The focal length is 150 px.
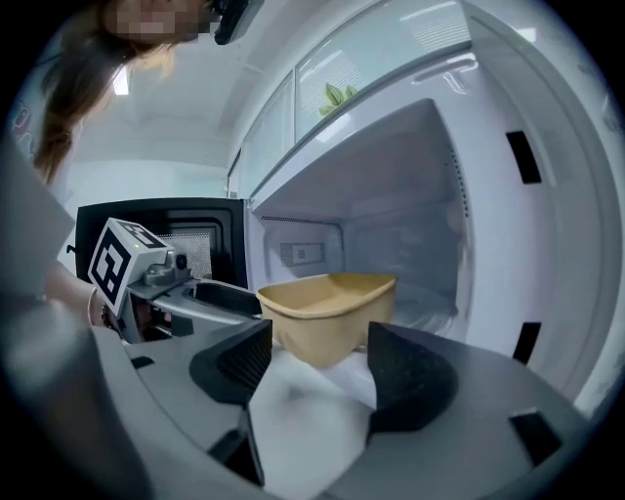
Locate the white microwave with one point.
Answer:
[401, 155]

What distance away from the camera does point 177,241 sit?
19.9cm

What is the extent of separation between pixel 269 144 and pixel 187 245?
3.451 ft

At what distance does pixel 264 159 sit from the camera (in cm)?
97.7

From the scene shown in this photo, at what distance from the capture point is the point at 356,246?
38.2 centimetres

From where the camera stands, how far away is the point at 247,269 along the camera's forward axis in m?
0.25

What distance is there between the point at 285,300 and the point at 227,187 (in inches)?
106.17

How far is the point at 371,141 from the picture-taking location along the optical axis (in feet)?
0.29

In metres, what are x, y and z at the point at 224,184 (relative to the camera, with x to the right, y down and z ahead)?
(-1.511, -1.096, 2.111)

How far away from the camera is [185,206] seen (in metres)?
0.20

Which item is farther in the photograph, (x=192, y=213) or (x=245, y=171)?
(x=245, y=171)

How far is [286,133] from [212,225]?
819 millimetres

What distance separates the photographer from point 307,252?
0.37 meters

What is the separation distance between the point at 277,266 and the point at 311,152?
0.753 feet

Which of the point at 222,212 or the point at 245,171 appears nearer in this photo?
the point at 222,212

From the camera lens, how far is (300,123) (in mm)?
634

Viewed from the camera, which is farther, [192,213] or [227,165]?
[227,165]

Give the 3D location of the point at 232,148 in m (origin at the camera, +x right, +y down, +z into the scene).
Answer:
(-1.262, -1.556, 1.839)
